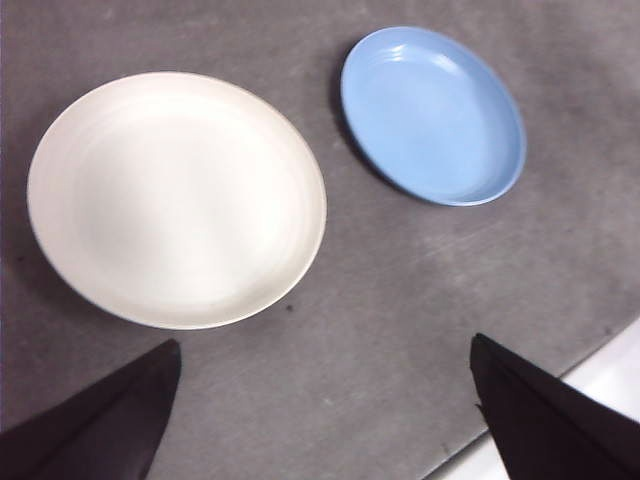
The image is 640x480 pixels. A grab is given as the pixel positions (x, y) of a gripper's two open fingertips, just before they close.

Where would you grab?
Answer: [[346, 164], [419, 141]]

